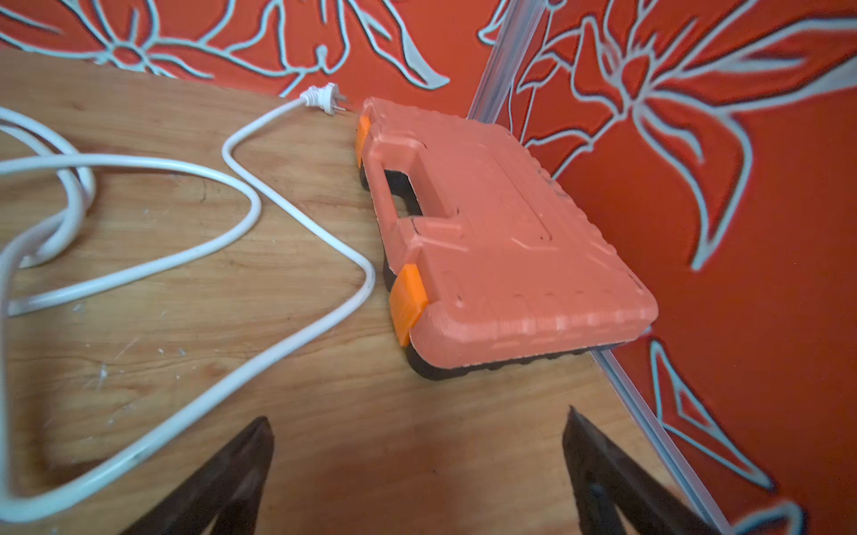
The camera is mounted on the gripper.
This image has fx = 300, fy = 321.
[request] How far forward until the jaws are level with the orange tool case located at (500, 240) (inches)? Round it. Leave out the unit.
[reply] 5
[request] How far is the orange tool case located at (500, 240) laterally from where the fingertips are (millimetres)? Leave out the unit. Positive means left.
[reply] -54
